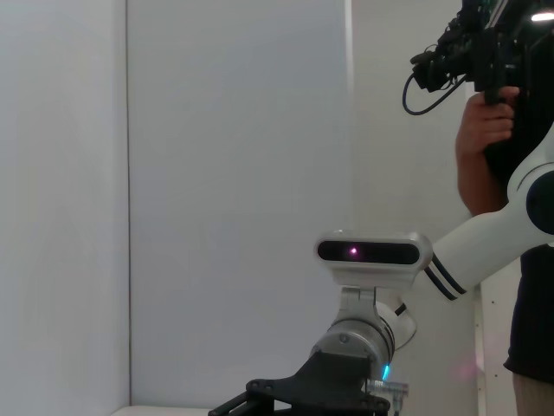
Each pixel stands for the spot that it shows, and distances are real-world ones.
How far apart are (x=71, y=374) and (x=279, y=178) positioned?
399 millimetres

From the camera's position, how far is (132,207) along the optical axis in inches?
33.31

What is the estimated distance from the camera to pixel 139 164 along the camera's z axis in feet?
2.773

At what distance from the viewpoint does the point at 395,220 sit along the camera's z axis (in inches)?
55.85

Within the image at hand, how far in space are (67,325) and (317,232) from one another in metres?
0.372

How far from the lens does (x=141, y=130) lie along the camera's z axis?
845 mm

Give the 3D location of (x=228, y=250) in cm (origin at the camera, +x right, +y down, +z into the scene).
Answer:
(-6.6, 6.4, 82.3)

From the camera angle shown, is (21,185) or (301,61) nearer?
(21,185)

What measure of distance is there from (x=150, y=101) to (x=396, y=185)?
0.791 meters

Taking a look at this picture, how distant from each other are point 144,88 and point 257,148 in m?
0.206

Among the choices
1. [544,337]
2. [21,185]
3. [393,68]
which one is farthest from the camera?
[393,68]

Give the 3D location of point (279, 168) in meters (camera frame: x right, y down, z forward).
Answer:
(0.012, -0.065, 0.813)

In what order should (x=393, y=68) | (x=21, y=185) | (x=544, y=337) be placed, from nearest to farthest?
1. (x=21, y=185)
2. (x=544, y=337)
3. (x=393, y=68)

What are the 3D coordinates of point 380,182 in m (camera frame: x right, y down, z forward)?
(0.297, -0.076, 1.433)

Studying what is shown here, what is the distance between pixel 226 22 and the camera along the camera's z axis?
0.825 m

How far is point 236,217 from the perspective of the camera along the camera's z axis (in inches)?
32.35

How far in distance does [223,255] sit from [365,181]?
72.3cm

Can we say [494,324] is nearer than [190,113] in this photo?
No

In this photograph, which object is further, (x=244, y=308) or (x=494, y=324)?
(x=494, y=324)

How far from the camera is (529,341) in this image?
80.9cm

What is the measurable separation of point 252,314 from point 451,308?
2.893 ft

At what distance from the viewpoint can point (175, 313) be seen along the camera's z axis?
83.6 cm

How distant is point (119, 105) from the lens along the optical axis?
82.8 cm
